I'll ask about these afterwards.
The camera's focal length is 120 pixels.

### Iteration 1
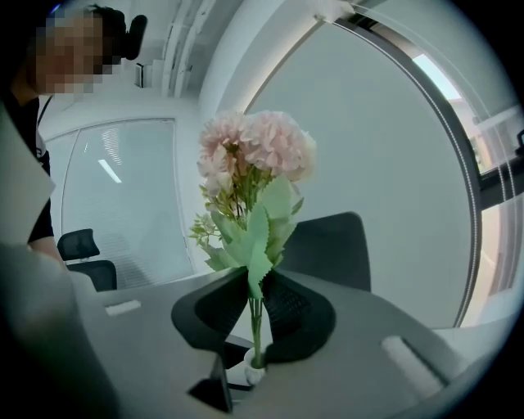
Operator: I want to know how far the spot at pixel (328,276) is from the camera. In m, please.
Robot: 0.206 m
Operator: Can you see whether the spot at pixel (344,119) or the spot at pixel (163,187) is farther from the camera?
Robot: the spot at pixel (163,187)
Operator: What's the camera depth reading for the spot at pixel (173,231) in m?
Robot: 0.862 m
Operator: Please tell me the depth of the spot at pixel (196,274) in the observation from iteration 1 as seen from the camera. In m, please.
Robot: 0.845 m

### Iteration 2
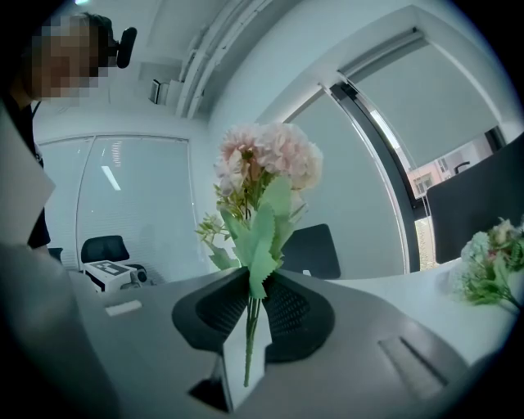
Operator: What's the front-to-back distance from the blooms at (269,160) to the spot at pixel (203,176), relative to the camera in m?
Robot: 1.188 m
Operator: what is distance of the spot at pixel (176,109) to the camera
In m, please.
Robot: 1.281 m
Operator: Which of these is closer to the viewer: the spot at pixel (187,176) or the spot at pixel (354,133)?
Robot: the spot at pixel (354,133)
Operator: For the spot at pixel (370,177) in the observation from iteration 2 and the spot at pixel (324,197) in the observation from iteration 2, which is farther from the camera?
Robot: the spot at pixel (324,197) in the observation from iteration 2
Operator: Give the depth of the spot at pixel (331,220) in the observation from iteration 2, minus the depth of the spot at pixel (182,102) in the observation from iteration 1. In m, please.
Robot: -0.502 m
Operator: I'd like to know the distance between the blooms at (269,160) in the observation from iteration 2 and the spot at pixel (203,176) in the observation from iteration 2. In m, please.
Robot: 1.391 m
